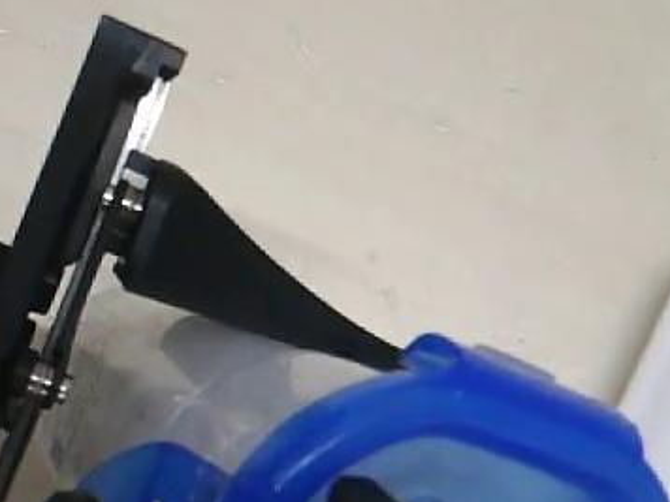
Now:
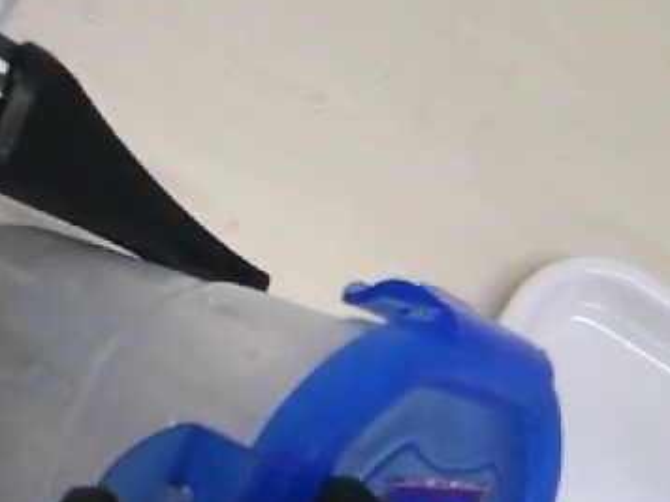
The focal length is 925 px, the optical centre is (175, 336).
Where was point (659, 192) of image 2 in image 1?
out of view
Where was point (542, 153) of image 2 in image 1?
out of view
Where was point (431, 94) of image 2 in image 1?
[557, 114]
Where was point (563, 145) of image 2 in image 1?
out of view
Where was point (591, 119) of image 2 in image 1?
out of view
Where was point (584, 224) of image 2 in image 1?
out of view
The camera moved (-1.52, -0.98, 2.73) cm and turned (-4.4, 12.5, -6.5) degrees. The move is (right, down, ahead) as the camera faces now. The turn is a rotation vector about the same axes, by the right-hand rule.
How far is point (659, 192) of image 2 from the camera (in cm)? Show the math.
Match in image 1: out of view, so can't triangulate
Depth ≈ 29.8 cm
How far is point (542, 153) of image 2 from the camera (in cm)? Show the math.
Match in image 1: out of view, so can't triangulate
Depth ≈ 29.3 cm
